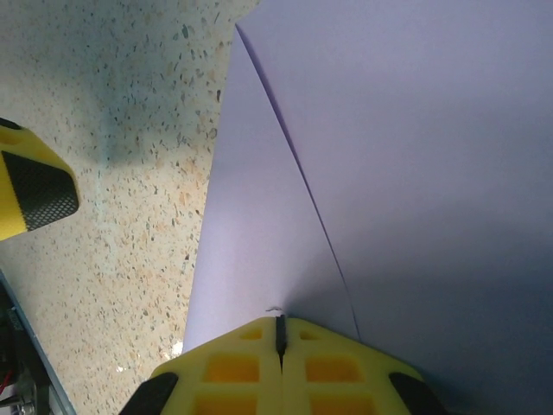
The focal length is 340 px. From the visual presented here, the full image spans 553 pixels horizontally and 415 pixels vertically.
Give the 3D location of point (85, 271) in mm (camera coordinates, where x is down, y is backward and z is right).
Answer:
(37, -205, -117)

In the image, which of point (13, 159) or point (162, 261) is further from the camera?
point (162, 261)

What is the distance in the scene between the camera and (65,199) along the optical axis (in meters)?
0.117

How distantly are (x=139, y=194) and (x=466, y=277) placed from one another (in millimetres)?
131

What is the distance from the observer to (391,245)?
0.237 ft

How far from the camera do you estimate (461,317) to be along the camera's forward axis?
6.6 cm

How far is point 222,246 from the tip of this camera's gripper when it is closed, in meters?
0.035

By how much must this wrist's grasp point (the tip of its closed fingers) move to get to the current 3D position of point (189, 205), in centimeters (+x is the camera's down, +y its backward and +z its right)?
(-3.7, -3.1, -3.4)

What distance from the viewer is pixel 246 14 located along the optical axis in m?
0.096

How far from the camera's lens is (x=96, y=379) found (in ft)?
0.693

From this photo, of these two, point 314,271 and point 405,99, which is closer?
point 405,99

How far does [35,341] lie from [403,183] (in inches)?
14.80

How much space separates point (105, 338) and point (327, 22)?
0.198 meters

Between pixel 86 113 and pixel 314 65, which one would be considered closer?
pixel 314 65

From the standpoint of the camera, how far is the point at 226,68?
10.4cm

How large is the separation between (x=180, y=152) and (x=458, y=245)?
0.097 m

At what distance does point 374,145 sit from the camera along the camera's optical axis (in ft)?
0.238

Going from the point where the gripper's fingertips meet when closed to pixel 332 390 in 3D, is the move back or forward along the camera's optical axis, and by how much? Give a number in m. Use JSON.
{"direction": "back", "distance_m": 0.036}

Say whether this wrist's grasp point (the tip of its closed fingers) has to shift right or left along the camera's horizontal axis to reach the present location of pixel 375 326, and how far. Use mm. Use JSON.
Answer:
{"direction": "right", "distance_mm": 21}

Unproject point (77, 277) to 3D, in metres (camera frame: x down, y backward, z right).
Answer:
(0.043, -0.216, -0.129)

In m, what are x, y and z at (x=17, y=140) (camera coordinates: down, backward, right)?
(-0.025, -0.119, -0.093)

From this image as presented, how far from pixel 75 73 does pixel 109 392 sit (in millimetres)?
185

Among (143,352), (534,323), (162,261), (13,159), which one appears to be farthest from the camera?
(143,352)

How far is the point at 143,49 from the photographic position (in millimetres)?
136

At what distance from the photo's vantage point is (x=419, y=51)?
64mm

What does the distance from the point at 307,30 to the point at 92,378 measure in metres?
0.237

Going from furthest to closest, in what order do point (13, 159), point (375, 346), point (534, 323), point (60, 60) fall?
point (60, 60) → point (13, 159) → point (375, 346) → point (534, 323)
